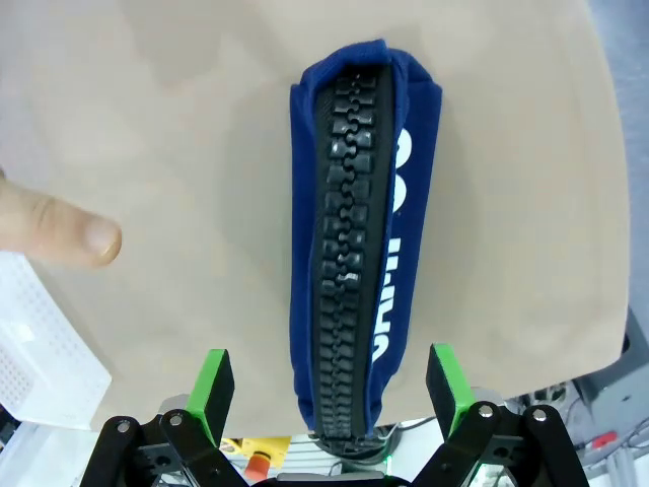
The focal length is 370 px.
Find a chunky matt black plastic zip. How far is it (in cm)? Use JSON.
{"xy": [355, 111], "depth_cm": 11.3}
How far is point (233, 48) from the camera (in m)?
0.18
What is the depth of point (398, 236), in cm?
20.4
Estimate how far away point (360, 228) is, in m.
0.12
